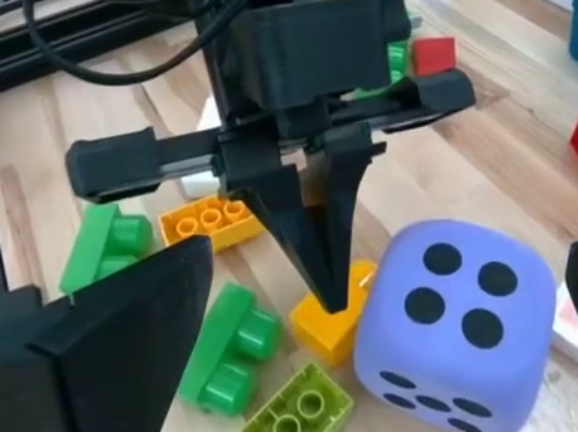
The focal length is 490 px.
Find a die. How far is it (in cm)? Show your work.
Location: (454, 335)
Edge pixels: (368, 296), (547, 355)
Size in the image = sqrt((547 - 368)^2 + (355 - 296)^2) = 188 px
Actual size: about 7.9 cm
Distance from the camera = focal length * actual size / size in the image = 490 * 7.9 / 188 = 20.6 cm
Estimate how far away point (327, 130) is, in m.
0.215
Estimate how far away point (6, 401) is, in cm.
5.2
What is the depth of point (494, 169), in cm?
36.5
